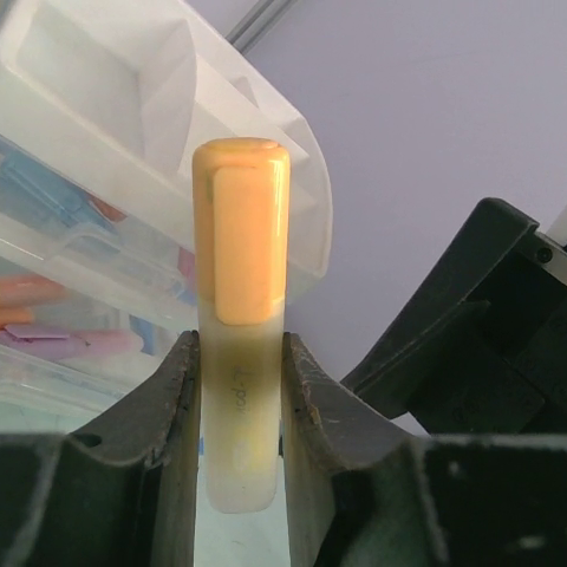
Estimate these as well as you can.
Distance of the purple highlighter at (54, 343) relative to the yellow highlighter at (239, 164)? In mm, please. Leave out the unit.
231
Measure the width of the yellow highlighter at (239, 164) from the image. In mm, please. Leave out the unit.
22
Which lies at the greater depth: the yellow highlighter at (239, 164) or the purple highlighter at (54, 343)?
purple highlighter
